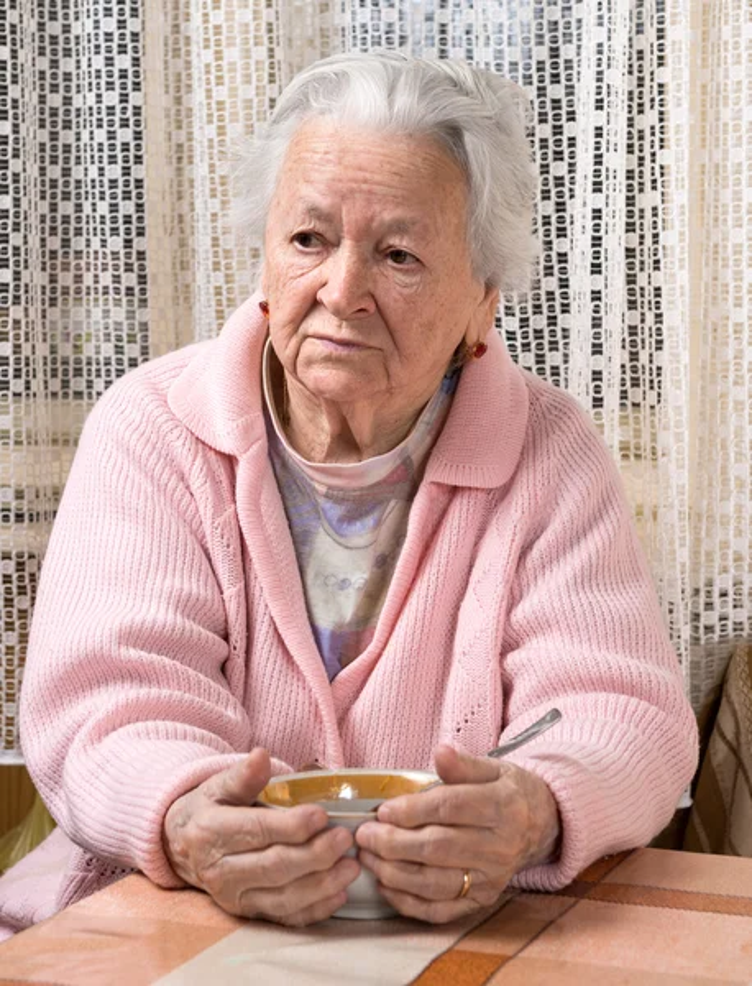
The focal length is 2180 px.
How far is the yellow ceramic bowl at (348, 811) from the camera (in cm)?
121.0
